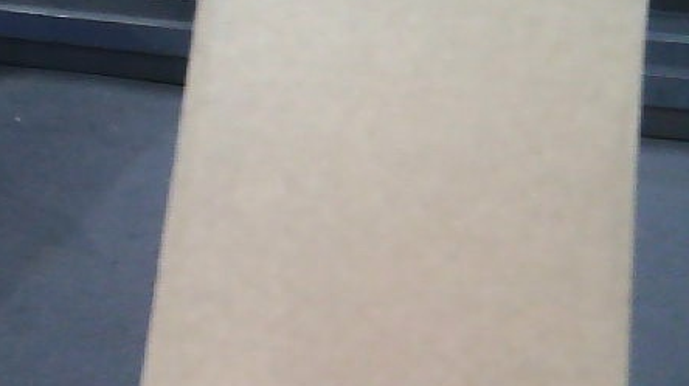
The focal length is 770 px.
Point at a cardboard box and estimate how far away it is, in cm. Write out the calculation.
Position in the image: (391, 261)
Edge pixels: (156, 282), (629, 305)
Span in pixels = √((629 − 156)² + (305 − 282)²) = 474 px
Real span ≈ 4.9 cm
Distance from the camera = focal length × real span / span in pixels = 770 × 4.9 / 474 = 8.0 cm
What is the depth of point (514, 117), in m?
0.080
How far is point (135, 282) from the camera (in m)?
0.674
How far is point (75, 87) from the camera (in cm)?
108.2
